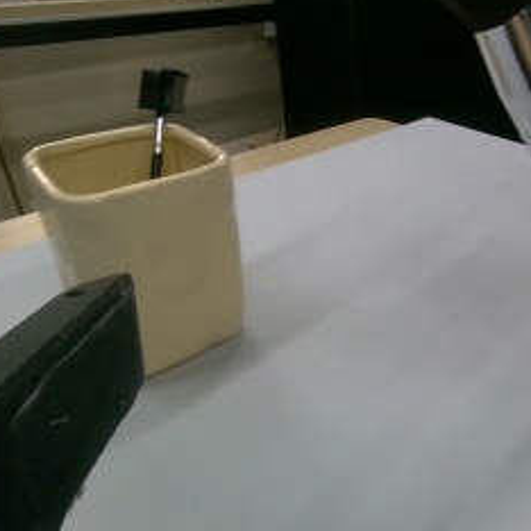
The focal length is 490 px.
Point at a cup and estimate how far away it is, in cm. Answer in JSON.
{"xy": [130, 223], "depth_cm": 20.9}
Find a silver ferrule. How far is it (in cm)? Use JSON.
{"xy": [511, 46], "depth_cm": 16.1}
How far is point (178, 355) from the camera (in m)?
0.26
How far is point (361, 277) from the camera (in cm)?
34.1
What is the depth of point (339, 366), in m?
0.27
